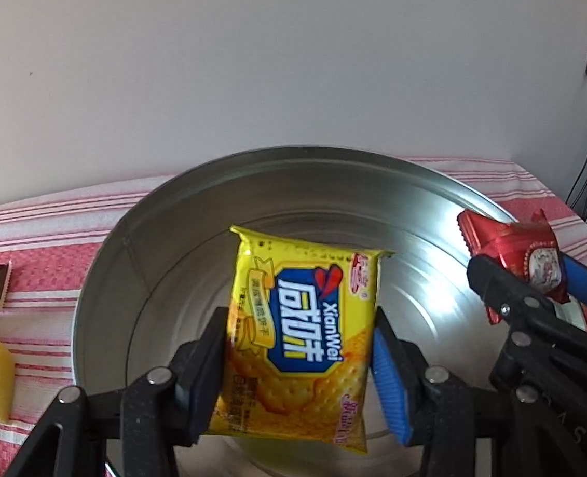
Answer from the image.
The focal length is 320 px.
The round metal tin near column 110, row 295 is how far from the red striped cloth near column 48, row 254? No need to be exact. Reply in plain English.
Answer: distance from the red striped cloth near column 48, row 254 to the round metal tin near column 110, row 295 is roughly 0.14 meters
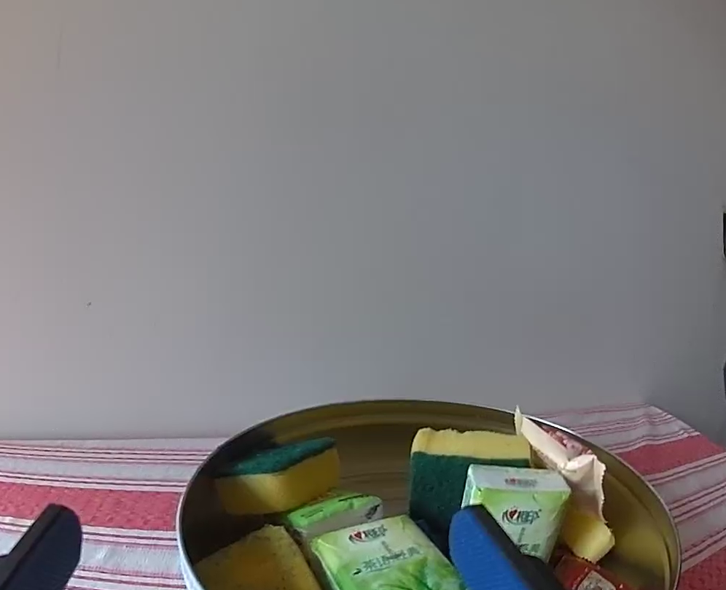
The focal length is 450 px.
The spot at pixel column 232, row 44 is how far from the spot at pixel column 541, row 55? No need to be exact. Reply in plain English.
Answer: distance from the spot at pixel column 541, row 55 to the spot at pixel column 232, row 44 is roughly 0.34 meters
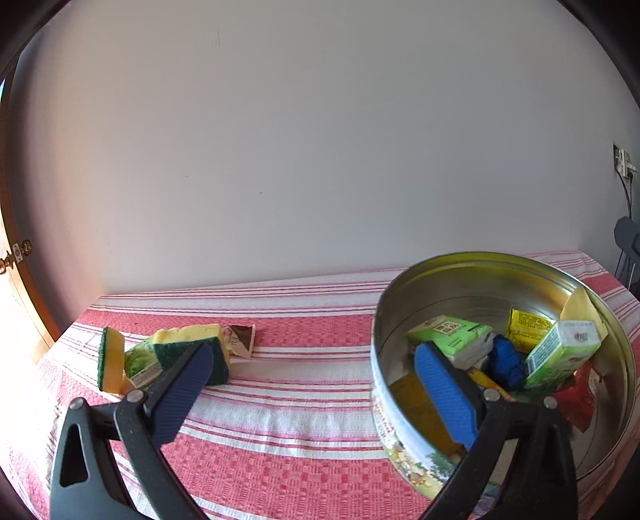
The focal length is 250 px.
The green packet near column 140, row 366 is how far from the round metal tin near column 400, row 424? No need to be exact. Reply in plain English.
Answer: distance from the round metal tin near column 400, row 424 to the green packet near column 140, row 366 is roughly 0.25 meters
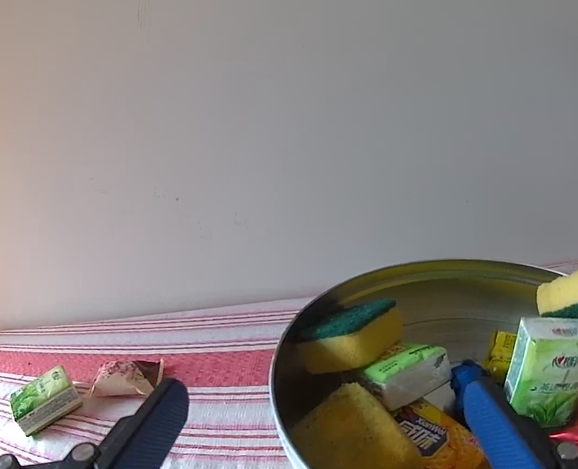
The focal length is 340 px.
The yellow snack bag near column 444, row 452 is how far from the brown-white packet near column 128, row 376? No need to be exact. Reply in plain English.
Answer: distance from the brown-white packet near column 128, row 376 to the yellow snack bag near column 444, row 452 is roughly 0.25 meters
